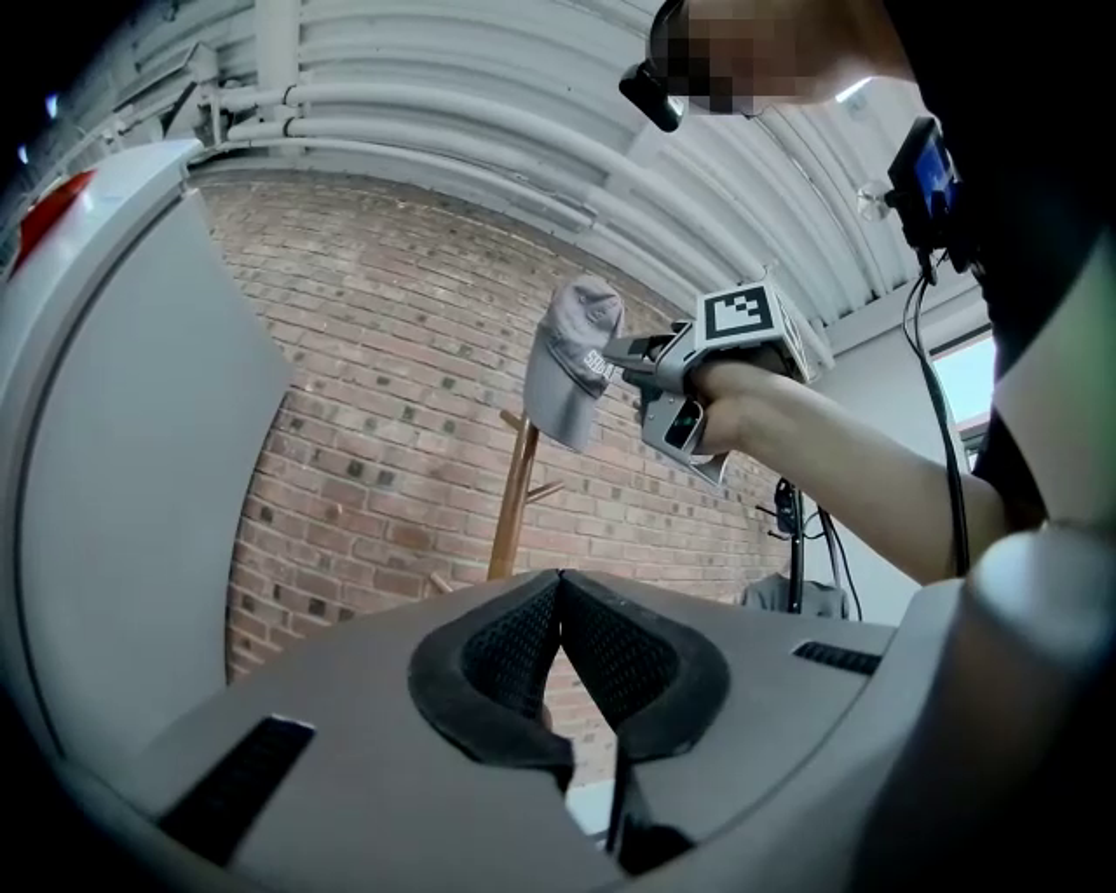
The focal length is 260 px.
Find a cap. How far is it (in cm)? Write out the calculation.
Pixel: (567, 367)
Opposite edges: (532, 345), (611, 371)
Size in pixels = √((611 − 532)² + (371 − 345)²) = 83 px
Real size ≈ 10.5 cm
Distance from the camera = focal length × real size ÷ size in pixels = 260 × 10.5 ÷ 83 = 32.9 cm
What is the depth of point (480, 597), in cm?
8.3
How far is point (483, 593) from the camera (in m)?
0.09
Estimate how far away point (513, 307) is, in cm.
85.4
